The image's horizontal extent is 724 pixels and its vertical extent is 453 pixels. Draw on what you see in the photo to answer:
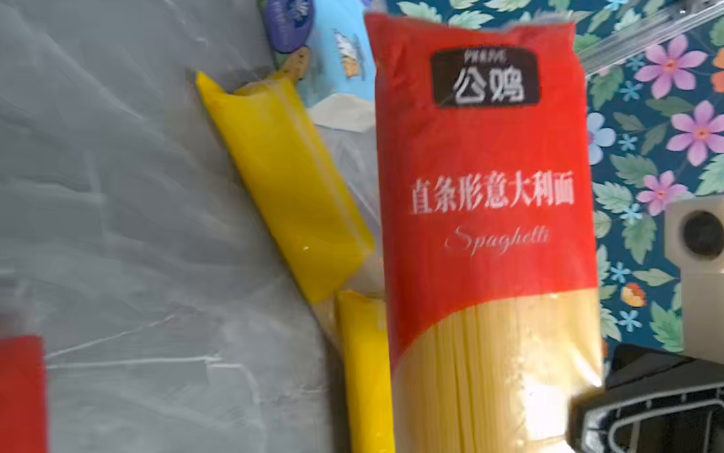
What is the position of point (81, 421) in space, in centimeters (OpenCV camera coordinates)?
(-11.5, 7.7, 21.0)

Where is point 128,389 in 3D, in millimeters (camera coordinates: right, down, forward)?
(-105, 71, 226)

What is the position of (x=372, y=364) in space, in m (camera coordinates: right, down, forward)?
(0.009, 0.089, 0.308)

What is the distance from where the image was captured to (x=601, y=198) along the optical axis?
0.717 m

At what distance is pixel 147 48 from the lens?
0.293m

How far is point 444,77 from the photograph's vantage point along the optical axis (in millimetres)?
160

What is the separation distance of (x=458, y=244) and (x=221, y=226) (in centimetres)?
18.3

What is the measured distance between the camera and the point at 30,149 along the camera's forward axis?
0.228 metres

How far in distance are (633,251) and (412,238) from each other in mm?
671

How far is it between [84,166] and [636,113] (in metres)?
0.771

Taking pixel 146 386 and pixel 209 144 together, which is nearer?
pixel 146 386

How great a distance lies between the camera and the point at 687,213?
0.184 meters

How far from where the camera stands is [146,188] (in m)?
0.264

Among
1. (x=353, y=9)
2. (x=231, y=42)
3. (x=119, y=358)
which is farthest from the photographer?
(x=353, y=9)

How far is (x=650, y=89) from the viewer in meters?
0.689

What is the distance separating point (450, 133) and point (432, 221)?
3.0 centimetres

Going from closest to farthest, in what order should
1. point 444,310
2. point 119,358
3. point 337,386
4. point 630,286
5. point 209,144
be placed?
point 444,310
point 119,358
point 209,144
point 337,386
point 630,286

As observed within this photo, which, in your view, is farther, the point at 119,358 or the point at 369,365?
the point at 369,365

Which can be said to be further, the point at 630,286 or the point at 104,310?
the point at 630,286

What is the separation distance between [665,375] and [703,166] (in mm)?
634

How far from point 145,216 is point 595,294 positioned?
0.226 metres

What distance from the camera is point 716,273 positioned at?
0.573 feet

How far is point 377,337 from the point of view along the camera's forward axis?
31.5 cm
